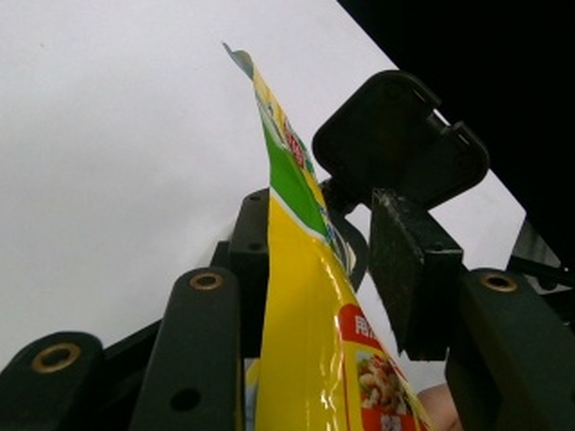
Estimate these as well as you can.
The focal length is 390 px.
For this image, determine the depth of the bag at pixel (302,304).
A. 175 mm
B. 254 mm
C. 83 mm
D. 120 mm
Answer: C.
camera to the spot at pixel (236,47) longer than camera to the spot at pixel (115,316)?
A. No
B. Yes
Answer: B.
How far from the spot at pixel (274,307) is the bag at pixel (302,304)?
Answer: 6 mm.
